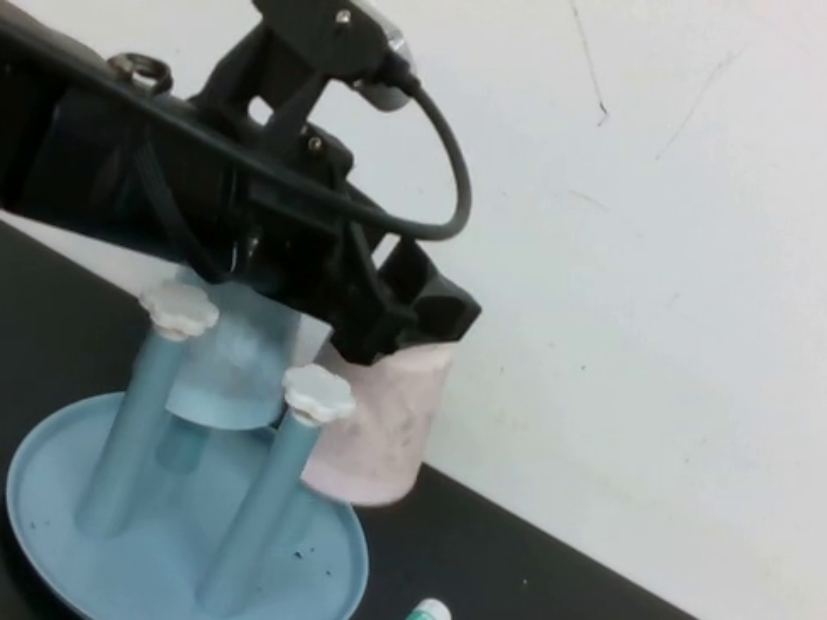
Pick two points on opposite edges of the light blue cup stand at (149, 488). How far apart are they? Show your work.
True size ≈ 17.4 cm
Edges: (39, 423), (353, 609)
Size in the image = √((353 - 39)² + (609 - 423)²) = 365 px
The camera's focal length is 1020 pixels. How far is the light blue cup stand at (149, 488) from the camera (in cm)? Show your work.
Distance from the camera = focal length × true size / size in the image = 1020 × 17.4 / 365 = 48.6 cm
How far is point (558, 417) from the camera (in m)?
0.59
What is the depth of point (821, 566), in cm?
59.8
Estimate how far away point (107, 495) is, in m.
0.45
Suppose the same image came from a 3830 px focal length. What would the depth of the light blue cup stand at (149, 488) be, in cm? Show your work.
Distance from the camera = focal length × true size / size in the image = 3830 × 17.4 / 365 = 182.6 cm
